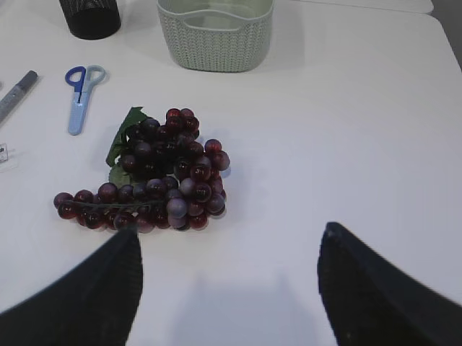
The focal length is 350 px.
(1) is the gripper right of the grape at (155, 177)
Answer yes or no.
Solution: Yes.
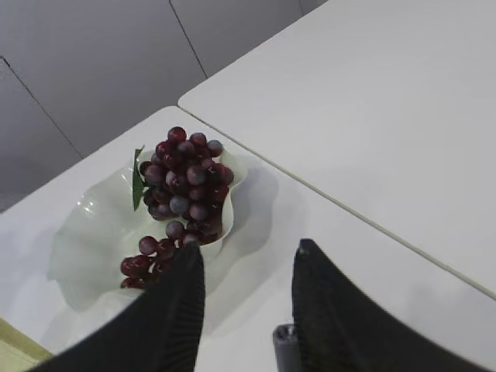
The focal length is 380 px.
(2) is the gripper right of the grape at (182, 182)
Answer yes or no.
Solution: Yes.
